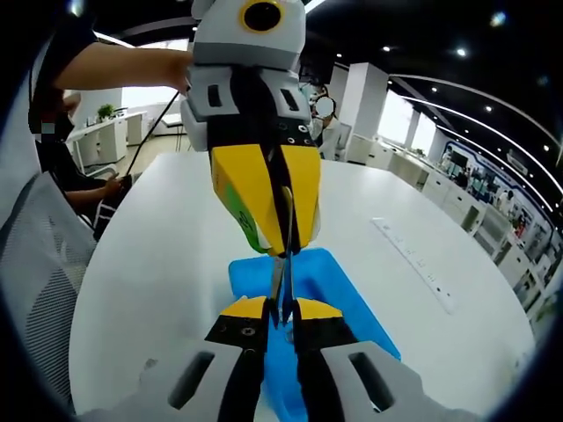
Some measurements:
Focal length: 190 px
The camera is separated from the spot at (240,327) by 7 cm.
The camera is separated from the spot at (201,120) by 8 cm.
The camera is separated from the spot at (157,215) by 29 cm.
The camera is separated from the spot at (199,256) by 24 cm.
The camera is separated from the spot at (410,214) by 52 cm.
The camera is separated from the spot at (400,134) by 432 cm.
